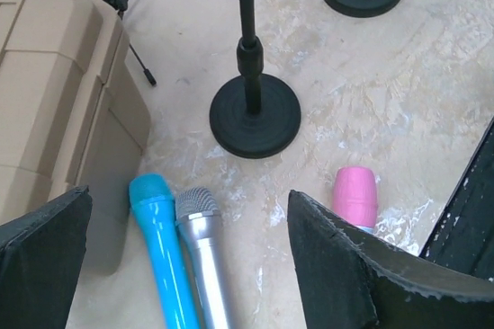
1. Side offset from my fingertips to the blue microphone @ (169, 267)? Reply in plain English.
Roughly 1.3 in left for the blue microphone @ (169, 267).
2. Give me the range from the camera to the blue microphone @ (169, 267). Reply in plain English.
The camera is 15.2 in from the blue microphone @ (169, 267).
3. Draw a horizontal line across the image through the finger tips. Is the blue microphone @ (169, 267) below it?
Yes.
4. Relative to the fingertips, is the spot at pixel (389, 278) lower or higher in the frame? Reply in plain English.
In the frame, the spot at pixel (389, 278) appears lower than the fingertips.
